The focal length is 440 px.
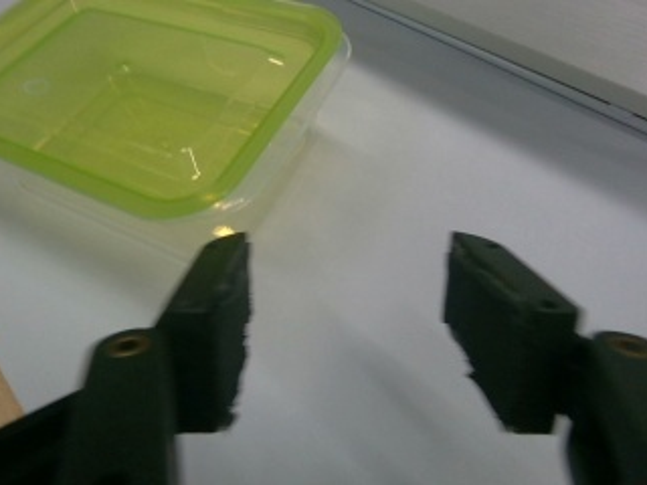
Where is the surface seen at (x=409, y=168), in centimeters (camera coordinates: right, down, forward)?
(3.7, -3.2, 19.0)

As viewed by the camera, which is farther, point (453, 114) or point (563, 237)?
point (453, 114)

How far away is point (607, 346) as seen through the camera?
0.068m

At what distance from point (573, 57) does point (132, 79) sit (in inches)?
8.37

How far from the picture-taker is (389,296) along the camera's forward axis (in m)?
0.160

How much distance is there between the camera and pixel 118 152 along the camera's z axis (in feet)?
0.665

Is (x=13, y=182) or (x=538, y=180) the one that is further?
(x=13, y=182)

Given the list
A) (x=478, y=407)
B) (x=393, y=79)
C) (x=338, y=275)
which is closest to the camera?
(x=478, y=407)

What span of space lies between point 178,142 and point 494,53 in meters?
0.157

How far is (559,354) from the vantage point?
0.234 feet

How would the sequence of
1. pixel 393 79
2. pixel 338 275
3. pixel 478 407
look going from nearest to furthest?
pixel 478 407 < pixel 338 275 < pixel 393 79

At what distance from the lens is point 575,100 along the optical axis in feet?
0.660

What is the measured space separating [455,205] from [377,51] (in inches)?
4.16

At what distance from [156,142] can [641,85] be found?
0.698ft

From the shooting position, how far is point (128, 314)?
0.163m

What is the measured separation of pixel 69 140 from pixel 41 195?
3.0cm

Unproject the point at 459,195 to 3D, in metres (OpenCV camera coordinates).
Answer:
(0.055, -0.019, 0.181)

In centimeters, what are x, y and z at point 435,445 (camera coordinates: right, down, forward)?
(3.4, 6.1, 13.3)

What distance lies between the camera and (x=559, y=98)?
0.674 ft

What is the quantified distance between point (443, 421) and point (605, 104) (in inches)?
6.08

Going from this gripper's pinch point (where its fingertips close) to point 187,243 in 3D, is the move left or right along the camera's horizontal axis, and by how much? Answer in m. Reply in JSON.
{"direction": "left", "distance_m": 0.061}

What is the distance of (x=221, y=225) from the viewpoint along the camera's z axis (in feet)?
0.595

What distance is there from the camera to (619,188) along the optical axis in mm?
176

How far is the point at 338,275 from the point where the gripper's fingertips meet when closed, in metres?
0.053

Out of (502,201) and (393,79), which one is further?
(393,79)

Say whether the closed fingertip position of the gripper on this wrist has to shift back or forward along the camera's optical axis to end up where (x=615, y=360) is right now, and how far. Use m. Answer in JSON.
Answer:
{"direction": "back", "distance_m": 0.048}

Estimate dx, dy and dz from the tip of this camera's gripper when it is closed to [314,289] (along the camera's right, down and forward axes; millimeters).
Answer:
(-9, 11, 51)
